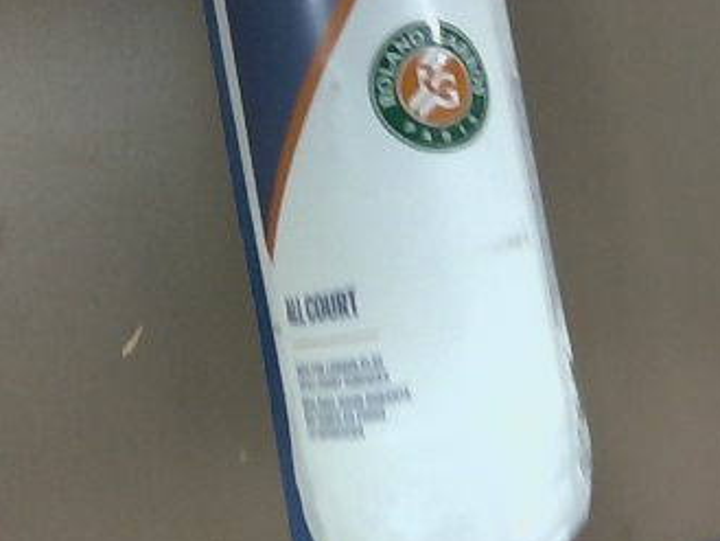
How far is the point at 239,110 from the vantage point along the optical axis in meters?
0.247

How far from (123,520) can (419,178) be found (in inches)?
5.76

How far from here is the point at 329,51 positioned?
0.740 feet

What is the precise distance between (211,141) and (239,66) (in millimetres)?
64

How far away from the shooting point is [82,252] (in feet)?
1.002

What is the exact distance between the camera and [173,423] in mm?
305

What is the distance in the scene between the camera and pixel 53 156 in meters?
0.305

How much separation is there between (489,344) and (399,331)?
2.1 cm

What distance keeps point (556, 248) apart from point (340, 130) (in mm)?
99

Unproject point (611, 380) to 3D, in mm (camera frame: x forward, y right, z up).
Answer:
(299, 75, -33)

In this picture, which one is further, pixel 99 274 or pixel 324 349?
pixel 99 274

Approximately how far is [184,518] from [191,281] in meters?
0.068

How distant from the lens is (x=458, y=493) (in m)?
0.229

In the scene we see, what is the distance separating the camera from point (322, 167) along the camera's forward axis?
9.00 inches

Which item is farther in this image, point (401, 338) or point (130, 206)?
point (130, 206)

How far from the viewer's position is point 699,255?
29.7 centimetres

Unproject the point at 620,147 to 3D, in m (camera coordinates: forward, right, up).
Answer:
(0.298, 0.078, 0.037)

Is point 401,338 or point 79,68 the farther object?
point 79,68

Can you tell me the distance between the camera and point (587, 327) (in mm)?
299

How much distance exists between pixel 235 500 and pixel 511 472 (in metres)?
0.104

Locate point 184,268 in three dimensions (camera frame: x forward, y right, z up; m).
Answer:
(0.304, -0.051, 0.001)
